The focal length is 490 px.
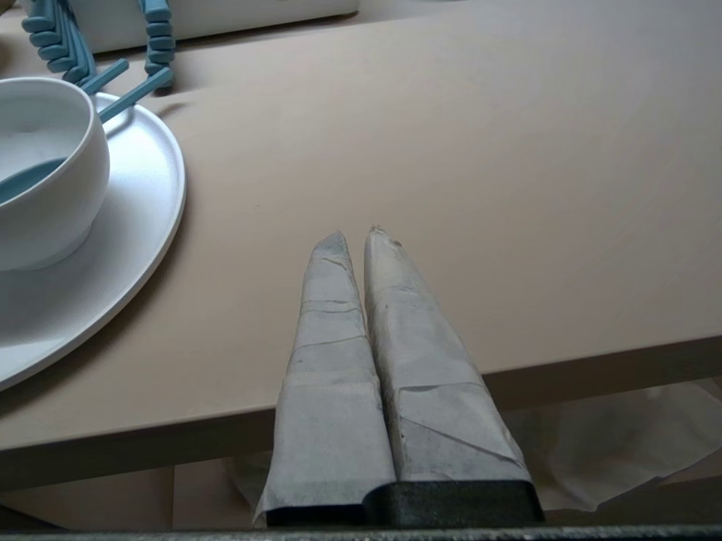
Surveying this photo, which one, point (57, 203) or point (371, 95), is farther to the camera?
point (371, 95)

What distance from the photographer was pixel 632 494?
555 mm

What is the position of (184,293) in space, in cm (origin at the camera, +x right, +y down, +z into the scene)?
(-8.4, 1.1, 22.5)

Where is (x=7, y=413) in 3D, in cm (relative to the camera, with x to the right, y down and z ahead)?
(-14.5, 5.9, 18.7)

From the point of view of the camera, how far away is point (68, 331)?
0.680 feet

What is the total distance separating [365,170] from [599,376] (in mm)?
157

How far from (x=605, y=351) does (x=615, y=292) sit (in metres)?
0.03

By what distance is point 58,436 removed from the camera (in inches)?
7.12

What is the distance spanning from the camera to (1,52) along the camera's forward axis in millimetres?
385

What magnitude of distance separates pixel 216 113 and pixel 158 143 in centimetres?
5.1

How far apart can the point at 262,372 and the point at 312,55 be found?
0.868 feet

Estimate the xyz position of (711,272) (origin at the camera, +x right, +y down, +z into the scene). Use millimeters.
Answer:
(158, 1, 229)

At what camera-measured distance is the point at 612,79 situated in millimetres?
335

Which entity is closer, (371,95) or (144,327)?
(144,327)

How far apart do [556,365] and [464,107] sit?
0.603 ft

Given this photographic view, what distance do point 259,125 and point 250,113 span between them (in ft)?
0.05

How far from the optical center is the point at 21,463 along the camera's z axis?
0.614 ft

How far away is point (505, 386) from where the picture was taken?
0.683ft

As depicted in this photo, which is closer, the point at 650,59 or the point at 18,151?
the point at 18,151

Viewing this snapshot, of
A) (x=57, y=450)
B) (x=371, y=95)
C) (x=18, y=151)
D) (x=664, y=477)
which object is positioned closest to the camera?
(x=57, y=450)

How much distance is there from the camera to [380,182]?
27.2 centimetres

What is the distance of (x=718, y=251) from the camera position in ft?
0.78

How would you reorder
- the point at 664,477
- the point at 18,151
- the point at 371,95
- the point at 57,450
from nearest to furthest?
the point at 57,450
the point at 18,151
the point at 371,95
the point at 664,477
